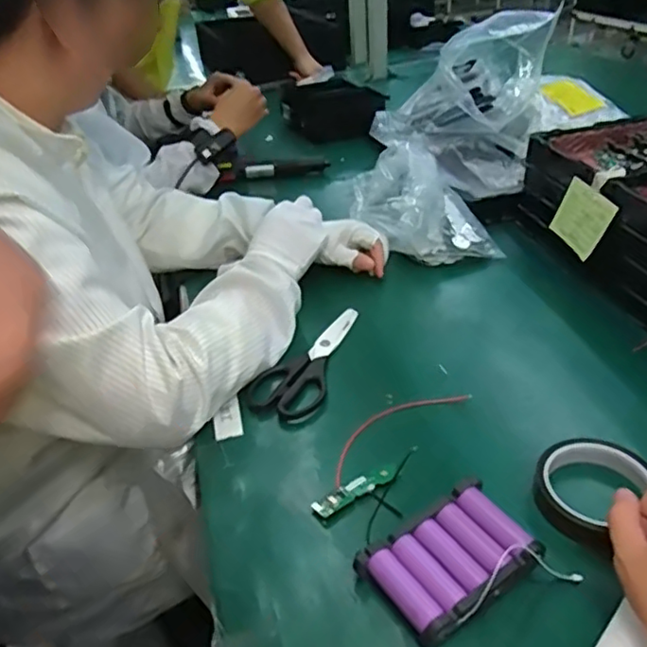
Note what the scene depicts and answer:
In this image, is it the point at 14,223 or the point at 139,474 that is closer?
the point at 14,223

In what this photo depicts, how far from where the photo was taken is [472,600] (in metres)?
0.398

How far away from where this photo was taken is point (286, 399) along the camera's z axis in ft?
1.969

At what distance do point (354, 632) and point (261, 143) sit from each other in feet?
4.039

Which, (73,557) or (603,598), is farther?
(73,557)

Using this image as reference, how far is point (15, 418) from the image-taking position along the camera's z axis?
528 mm

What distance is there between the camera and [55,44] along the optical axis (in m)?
0.569

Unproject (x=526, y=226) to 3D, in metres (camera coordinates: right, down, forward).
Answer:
(0.293, -0.140, 0.873)

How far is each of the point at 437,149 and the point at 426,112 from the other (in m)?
0.073

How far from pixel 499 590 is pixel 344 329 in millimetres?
352

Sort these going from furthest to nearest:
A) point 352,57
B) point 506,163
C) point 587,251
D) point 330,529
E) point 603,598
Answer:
point 352,57
point 506,163
point 587,251
point 330,529
point 603,598

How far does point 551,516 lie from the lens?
0.486 meters

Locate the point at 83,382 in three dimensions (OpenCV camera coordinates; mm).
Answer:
(-202, 50, 508)

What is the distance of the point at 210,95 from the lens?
127.7 cm

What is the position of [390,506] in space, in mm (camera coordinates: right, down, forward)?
(55, 150, 495)

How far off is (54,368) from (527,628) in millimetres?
403

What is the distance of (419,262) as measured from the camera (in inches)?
32.23

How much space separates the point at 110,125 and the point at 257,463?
2.103ft

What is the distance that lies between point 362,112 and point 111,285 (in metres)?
1.004

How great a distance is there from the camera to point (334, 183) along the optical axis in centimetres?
114.7

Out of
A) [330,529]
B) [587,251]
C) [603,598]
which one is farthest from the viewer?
[587,251]

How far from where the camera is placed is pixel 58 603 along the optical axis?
0.783 m

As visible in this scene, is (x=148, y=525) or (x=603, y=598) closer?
(x=603, y=598)
